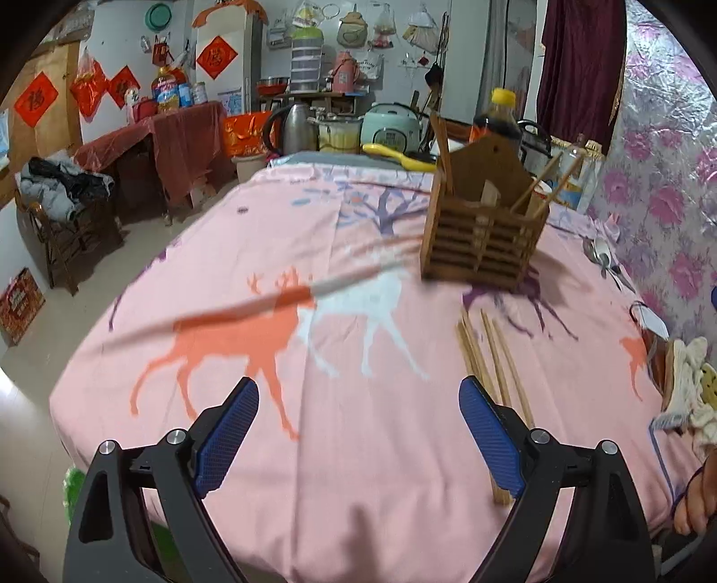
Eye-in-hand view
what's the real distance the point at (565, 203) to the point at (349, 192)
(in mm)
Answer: 704 millimetres
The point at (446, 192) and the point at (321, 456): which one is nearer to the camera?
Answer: The point at (321, 456)
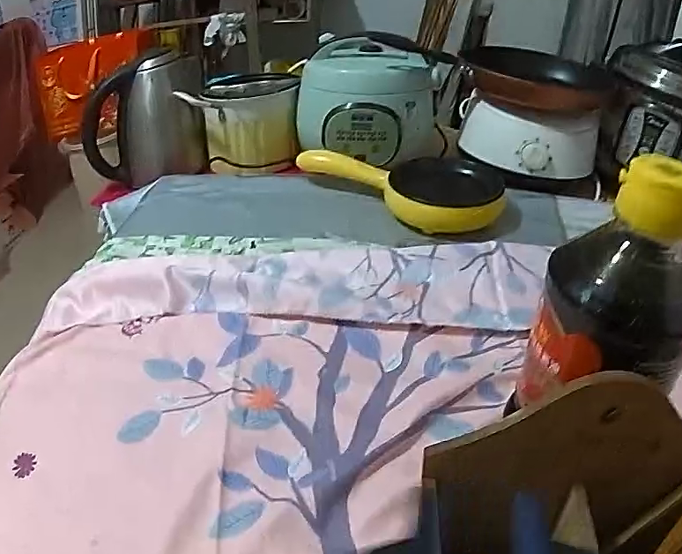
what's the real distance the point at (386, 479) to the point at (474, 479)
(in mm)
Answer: 164 millimetres
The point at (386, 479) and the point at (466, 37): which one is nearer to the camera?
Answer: The point at (386, 479)
